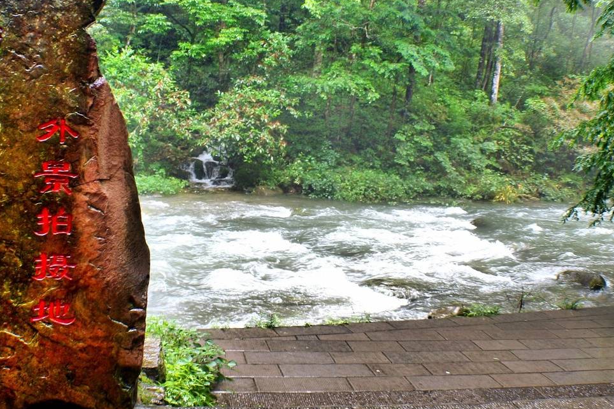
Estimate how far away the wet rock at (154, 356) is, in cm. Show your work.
Endpoints: (156, 337), (152, 379)
Actual size ≈ 25.8 cm
Size in pixels = √((156 − 152)² + (379 − 337)²) = 42 px
Focal length ≈ 560 px
Distance from the camera = focal length × actual size / size in pixels = 560 × 25.8 / 42 = 344.0 cm
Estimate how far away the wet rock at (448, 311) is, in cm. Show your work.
Endpoints: (427, 315), (463, 309)
Actual size ≈ 39.7 cm
Size in pixels = √((463 − 427)² + (315 − 309)²) = 36 px
Distance from the camera = focal length × actual size / size in pixels = 560 × 39.7 / 36 = 617.6 cm
